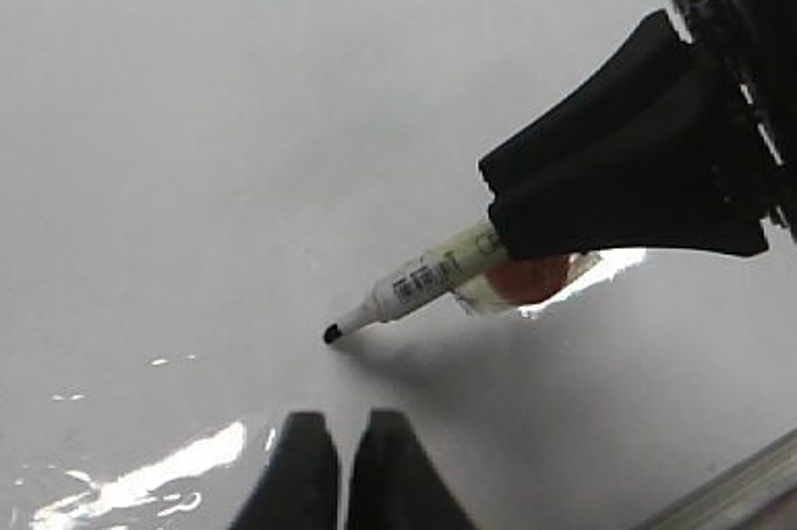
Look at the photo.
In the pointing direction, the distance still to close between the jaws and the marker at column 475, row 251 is 18 cm.
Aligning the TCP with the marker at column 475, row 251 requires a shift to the right.
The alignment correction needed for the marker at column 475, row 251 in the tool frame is 4 cm right and 5 cm down.
